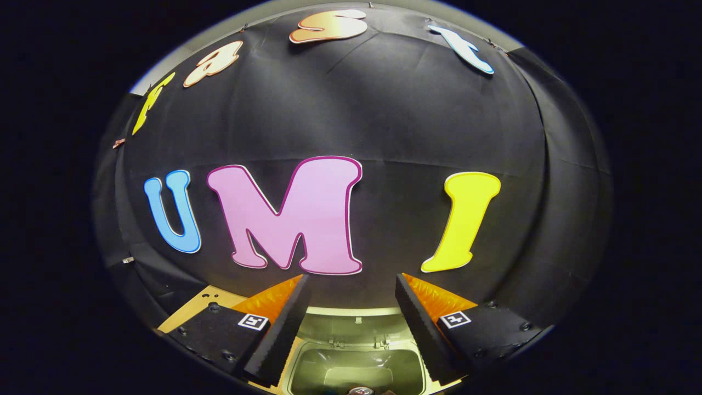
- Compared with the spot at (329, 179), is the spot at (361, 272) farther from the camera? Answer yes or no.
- Yes
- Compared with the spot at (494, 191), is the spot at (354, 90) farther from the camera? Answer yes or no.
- No
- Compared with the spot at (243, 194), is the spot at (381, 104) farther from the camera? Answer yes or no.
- No
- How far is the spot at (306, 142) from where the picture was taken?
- Roughly 11.4in from the viewpoint.
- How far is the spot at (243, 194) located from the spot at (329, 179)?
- I get 7.4in.
